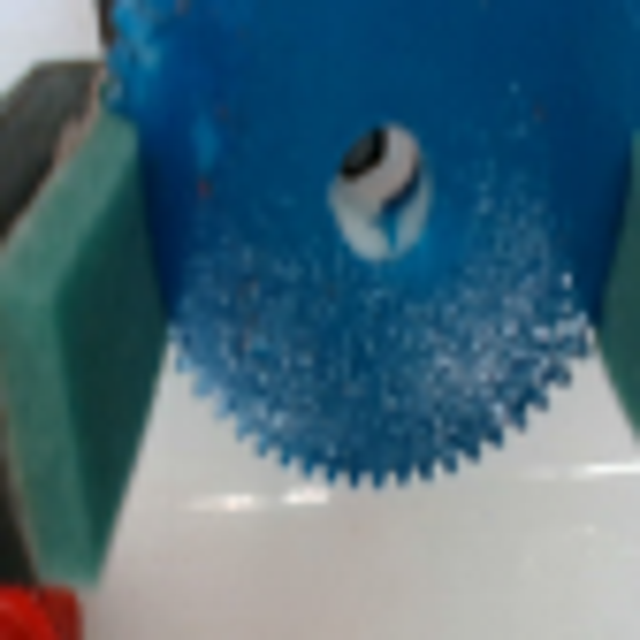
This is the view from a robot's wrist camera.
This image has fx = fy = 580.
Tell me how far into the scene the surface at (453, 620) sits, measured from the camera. About 33.5 cm.
